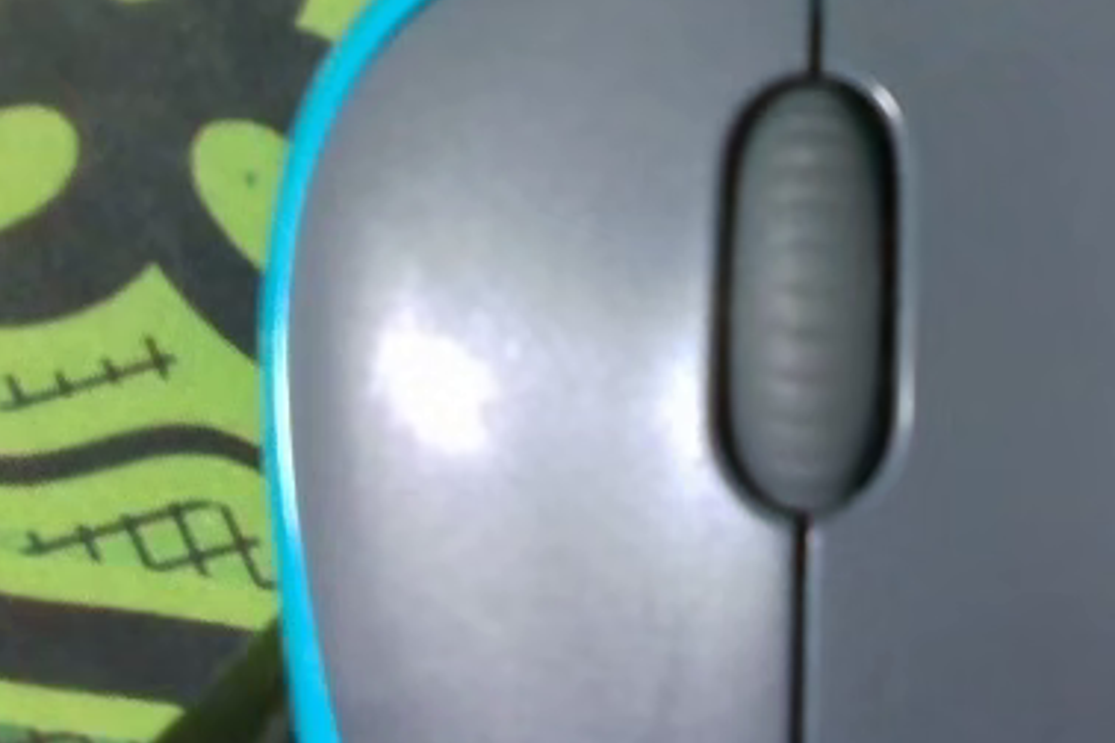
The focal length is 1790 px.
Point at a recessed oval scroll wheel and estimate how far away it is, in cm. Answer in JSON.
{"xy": [809, 405], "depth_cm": 8.8}
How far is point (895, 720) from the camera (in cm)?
8.8
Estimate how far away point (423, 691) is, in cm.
8.9
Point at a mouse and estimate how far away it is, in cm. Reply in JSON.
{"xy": [821, 302], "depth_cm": 8.8}
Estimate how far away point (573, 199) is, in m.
0.089
